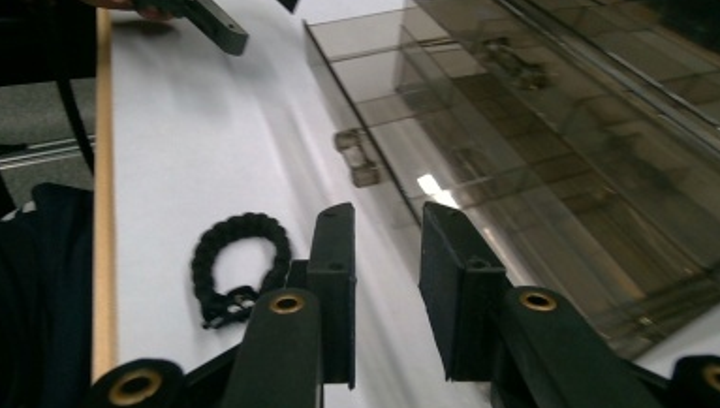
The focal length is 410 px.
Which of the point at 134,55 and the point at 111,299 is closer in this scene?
the point at 111,299

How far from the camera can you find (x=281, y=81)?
0.317 m

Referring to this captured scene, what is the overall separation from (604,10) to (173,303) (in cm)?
28.2

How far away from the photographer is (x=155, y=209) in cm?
22.4

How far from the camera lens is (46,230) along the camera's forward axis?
288mm

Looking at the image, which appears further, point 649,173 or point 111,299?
point 111,299

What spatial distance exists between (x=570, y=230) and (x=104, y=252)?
239mm

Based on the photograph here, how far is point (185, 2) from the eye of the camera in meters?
0.268

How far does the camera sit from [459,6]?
0.222 metres

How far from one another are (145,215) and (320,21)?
0.261 metres

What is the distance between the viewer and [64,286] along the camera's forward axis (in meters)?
0.265

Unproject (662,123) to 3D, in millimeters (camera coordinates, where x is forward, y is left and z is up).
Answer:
(136, -100, 27)

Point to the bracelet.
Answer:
(239,256)

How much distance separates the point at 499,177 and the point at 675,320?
0.105 metres

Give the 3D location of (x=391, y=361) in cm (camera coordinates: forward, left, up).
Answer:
(17.6, -1.4, -6.8)

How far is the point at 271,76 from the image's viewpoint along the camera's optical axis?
32.2cm

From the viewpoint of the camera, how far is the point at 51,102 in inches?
52.08

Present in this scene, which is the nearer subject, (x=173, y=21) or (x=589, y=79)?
(x=589, y=79)
